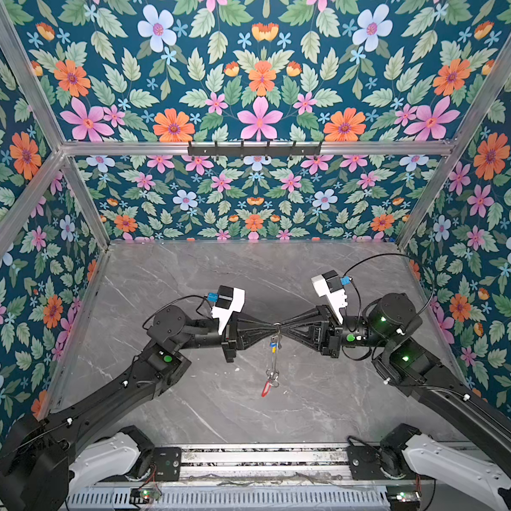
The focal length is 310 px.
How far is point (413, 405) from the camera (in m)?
0.842
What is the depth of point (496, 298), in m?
0.836
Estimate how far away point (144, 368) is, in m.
0.557
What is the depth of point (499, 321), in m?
0.827
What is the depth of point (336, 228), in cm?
122.8
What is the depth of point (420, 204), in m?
1.107
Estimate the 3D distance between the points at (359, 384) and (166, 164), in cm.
89.3
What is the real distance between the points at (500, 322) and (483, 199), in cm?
33.7
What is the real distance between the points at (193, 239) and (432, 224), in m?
0.884
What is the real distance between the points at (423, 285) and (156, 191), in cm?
102.3
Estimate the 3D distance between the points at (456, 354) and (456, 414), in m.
0.608
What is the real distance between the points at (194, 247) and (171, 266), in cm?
13.0
